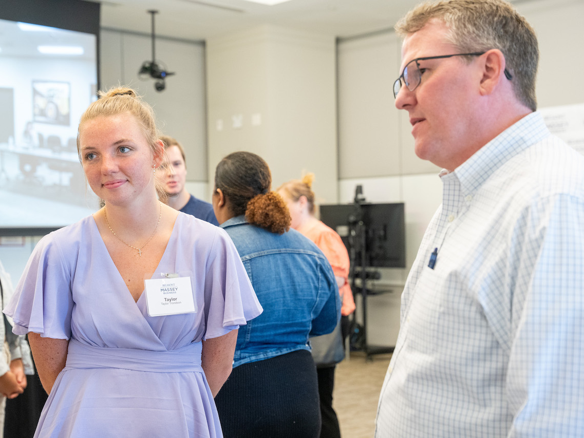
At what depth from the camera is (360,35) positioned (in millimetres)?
6905

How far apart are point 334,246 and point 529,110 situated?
2266mm

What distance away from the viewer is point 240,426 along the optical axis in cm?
194

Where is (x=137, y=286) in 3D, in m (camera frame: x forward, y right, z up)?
(1.44, -0.38, -0.16)

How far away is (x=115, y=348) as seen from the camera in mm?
1417

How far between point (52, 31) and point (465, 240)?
5.26 meters

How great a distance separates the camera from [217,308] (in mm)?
1496

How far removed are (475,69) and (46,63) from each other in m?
5.11

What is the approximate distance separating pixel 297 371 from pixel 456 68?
51.0 inches

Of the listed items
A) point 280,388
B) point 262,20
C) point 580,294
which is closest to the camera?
point 580,294

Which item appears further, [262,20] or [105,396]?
[262,20]

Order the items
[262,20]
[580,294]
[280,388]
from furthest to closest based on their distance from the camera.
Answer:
[262,20] > [280,388] > [580,294]

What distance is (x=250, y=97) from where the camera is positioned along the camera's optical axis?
664cm

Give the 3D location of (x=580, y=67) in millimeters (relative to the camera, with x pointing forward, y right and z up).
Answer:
(5350, 2602, 1370)

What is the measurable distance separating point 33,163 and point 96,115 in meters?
4.28

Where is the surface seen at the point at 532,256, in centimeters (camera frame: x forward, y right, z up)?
(89, 36, -6)

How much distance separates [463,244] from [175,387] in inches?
31.0

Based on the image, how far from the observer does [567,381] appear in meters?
0.85

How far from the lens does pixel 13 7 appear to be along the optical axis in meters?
5.12

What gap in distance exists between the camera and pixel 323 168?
22.9 ft

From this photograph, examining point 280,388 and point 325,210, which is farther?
point 325,210

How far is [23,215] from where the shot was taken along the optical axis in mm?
5262

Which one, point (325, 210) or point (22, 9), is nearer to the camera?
point (22, 9)
